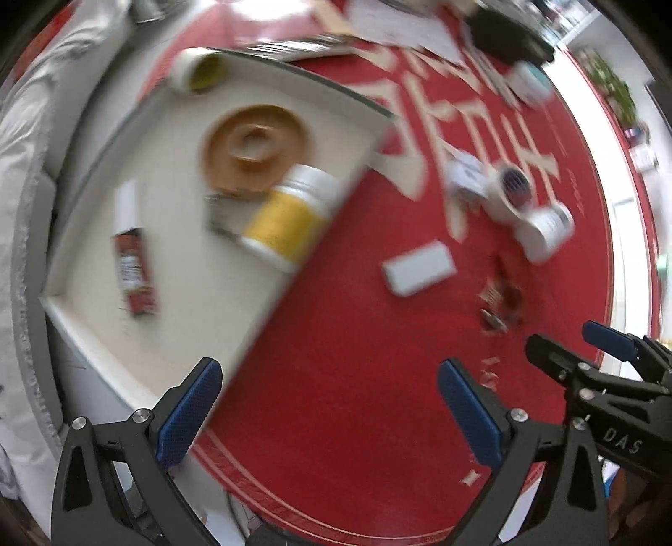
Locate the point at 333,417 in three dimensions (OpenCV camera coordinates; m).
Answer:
(0.003, 0.099, 0.177)

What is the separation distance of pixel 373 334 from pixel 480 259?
0.113 metres

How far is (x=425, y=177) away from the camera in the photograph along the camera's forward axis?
190 mm

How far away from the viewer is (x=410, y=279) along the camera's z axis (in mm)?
175

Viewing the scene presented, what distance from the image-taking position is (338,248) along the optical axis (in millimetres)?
182

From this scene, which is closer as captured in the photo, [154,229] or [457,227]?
[154,229]

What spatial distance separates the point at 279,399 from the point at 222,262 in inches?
4.23

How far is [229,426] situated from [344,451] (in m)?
0.093

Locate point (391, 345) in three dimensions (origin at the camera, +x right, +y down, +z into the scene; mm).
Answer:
(45, 43, 183)

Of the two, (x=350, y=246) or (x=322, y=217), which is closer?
(x=322, y=217)

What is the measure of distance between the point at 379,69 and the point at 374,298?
23.4 cm

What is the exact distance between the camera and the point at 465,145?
7.70 inches

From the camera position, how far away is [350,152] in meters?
0.182

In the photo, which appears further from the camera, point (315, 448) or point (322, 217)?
point (315, 448)

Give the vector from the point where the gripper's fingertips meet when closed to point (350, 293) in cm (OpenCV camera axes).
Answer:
(1.5, -3.0, 5.1)

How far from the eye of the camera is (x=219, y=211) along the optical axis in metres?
0.162

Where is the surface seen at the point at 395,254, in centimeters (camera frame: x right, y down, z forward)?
(4.8, -2.3, 18.5)

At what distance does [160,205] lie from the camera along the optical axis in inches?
6.59

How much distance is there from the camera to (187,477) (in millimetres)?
161

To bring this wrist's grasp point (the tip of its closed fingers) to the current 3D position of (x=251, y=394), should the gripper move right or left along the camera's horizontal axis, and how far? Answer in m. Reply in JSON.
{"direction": "left", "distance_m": 0.058}

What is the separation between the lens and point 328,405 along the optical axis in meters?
0.177

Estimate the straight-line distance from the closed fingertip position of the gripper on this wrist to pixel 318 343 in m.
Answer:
0.049

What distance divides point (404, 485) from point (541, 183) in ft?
1.151

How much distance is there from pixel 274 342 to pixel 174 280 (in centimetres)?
8.8

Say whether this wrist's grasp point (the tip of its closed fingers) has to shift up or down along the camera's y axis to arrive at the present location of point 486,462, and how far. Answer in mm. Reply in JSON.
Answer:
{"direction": "down", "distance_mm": 22}
